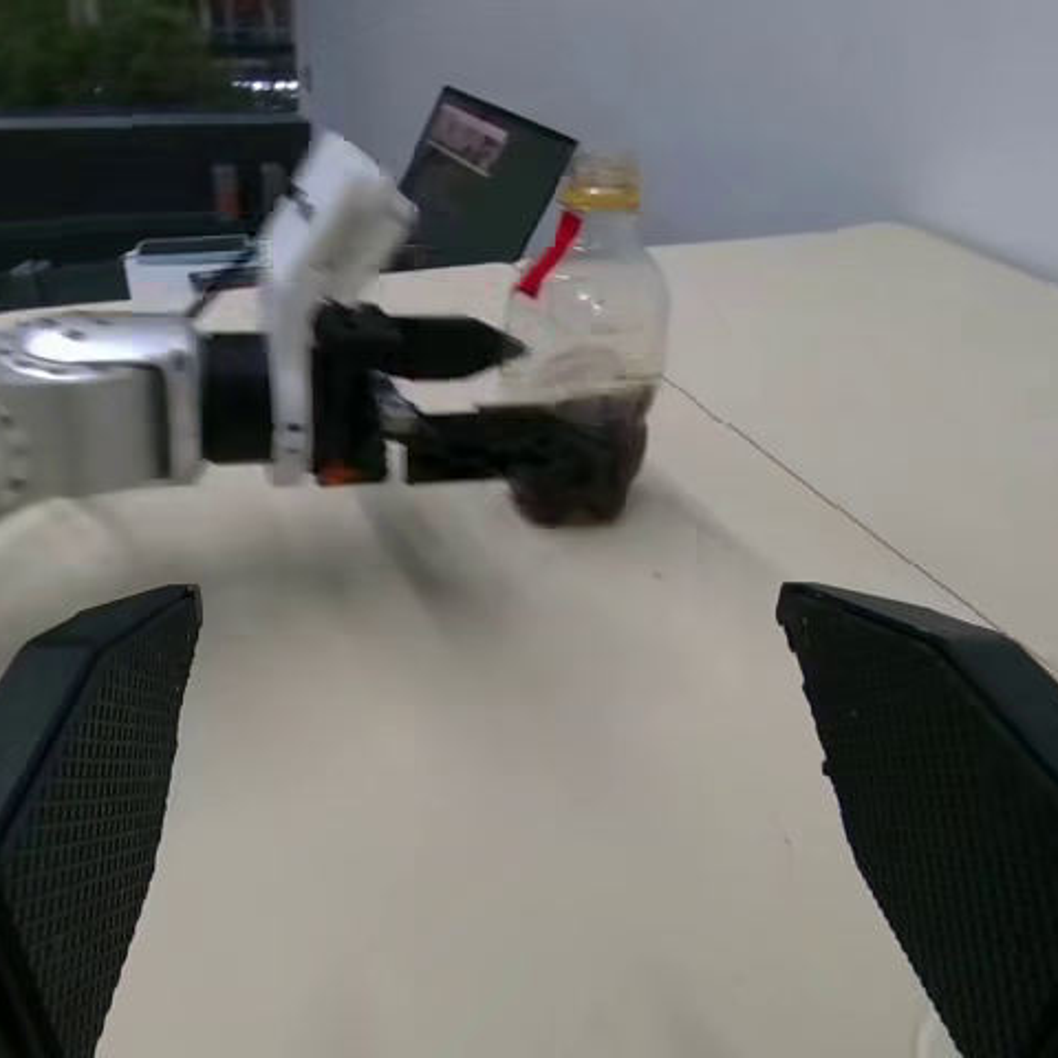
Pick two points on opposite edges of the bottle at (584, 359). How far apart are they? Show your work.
True span ≈ 15.3 cm
Endpoints: (573, 521), (599, 154)
Span in pixels = √((599 - 573)² + (521 - 154)²) = 368 px
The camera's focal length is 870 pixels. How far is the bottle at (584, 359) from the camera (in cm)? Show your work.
Distance from the camera = focal length × true span / span in pixels = 870 × 15.3 / 368 = 36.2 cm
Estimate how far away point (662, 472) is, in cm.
43.1
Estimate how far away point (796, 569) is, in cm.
37.0
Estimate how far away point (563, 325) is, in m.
0.36
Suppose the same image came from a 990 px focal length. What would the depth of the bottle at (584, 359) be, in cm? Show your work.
Distance from the camera = focal length × true span / span in pixels = 990 × 15.3 / 368 = 41.2 cm
